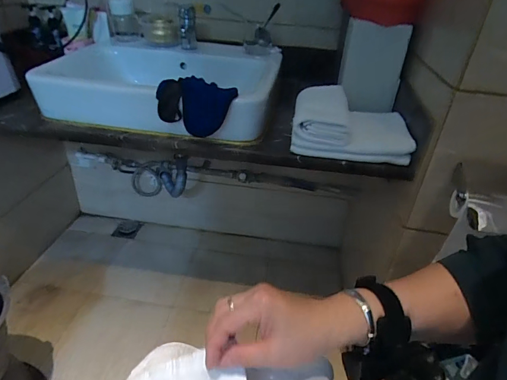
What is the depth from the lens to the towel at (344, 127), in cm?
79.8
